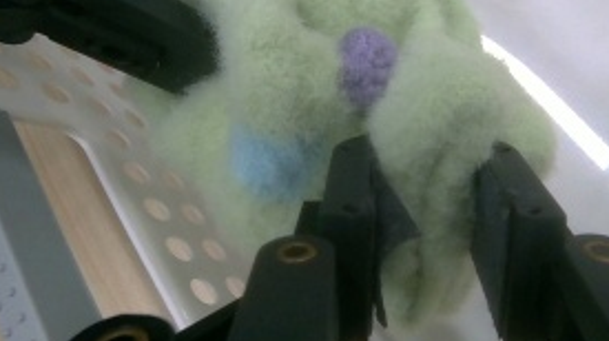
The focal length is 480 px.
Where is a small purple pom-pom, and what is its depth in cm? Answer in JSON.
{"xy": [368, 47], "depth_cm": 9.6}
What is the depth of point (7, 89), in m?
0.131
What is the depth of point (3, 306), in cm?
9.4
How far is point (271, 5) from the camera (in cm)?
9.5
